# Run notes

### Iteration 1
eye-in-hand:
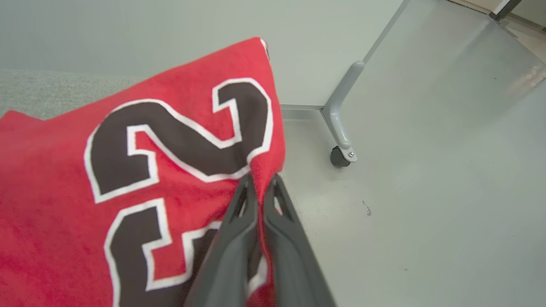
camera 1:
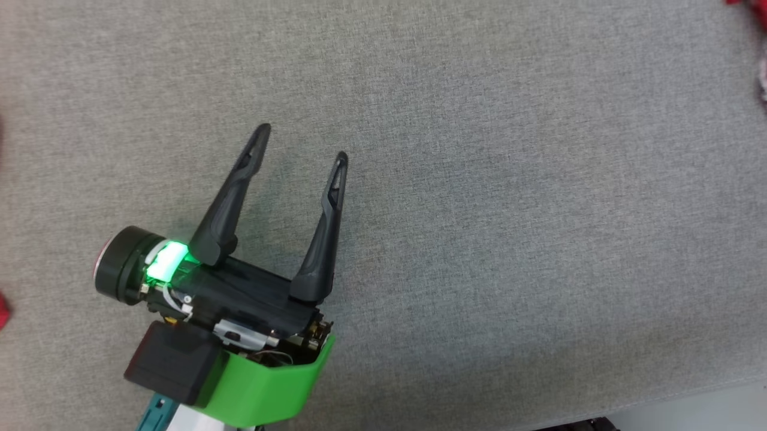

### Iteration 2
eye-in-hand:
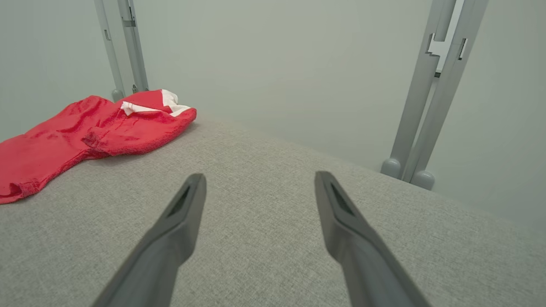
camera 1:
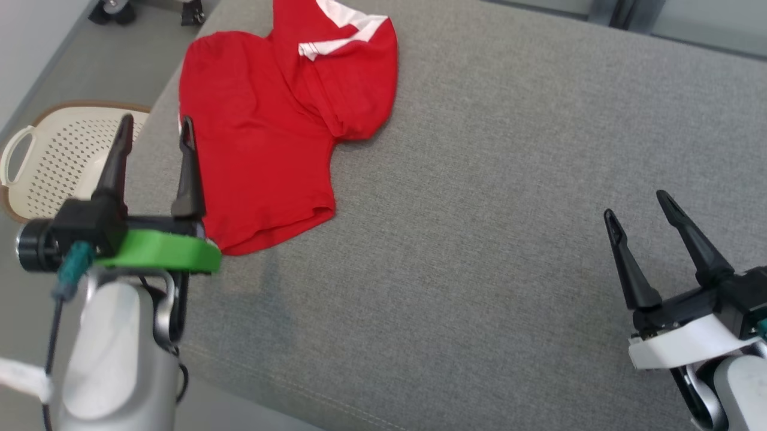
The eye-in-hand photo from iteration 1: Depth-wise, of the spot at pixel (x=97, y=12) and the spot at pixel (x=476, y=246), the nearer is the spot at pixel (x=97, y=12).
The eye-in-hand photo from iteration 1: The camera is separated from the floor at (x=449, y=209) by 0.761 m.
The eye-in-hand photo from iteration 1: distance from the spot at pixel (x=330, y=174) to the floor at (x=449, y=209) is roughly 0.343 m
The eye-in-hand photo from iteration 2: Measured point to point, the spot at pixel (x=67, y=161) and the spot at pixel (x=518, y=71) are 0.676 m apart.
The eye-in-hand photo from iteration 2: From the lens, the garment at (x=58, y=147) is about 0.352 m away.
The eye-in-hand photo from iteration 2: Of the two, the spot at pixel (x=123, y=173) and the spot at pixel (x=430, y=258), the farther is the spot at pixel (x=123, y=173).
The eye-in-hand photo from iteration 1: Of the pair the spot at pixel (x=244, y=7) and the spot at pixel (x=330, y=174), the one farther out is the spot at pixel (x=330, y=174).
